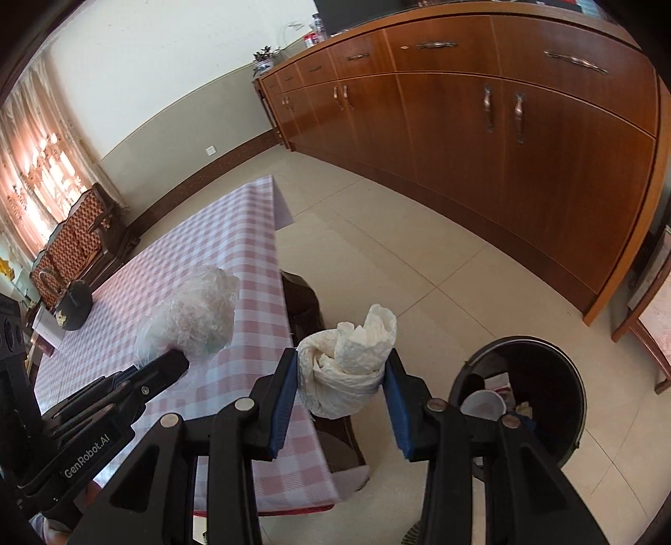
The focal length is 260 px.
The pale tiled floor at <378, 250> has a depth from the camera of 0.908 m.
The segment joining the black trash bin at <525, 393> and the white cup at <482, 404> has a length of 0.138 m.
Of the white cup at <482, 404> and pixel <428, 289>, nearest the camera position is the white cup at <482, 404>.
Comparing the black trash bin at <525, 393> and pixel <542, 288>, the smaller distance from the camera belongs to the black trash bin at <525, 393>.
